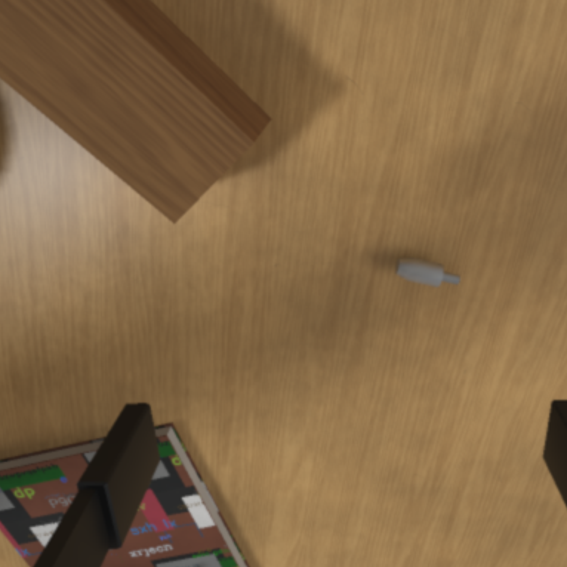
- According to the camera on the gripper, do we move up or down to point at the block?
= up
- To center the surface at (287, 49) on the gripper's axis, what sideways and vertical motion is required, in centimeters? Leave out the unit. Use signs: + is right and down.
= -2.7, -9.7
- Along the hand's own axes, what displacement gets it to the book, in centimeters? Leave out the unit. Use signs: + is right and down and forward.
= -12.4, +20.3, +12.9
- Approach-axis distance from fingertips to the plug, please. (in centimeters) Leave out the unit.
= 11.9
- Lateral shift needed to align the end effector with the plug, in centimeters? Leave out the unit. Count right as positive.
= +3.9
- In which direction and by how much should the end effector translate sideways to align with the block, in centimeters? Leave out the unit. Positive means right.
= -10.1
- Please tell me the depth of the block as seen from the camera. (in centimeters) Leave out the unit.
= 17.1
